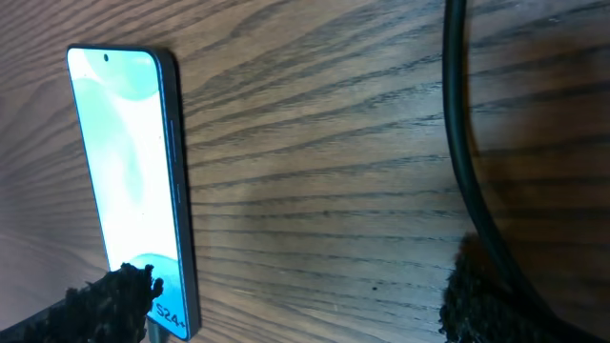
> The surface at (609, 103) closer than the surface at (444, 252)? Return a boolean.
true
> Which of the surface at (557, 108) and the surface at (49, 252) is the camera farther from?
the surface at (49, 252)
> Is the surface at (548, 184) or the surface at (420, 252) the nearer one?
the surface at (548, 184)
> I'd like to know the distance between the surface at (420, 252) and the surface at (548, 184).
about 4 centimetres
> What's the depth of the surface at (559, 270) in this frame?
about 8 centimetres
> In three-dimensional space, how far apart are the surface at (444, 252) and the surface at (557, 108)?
about 5 centimetres
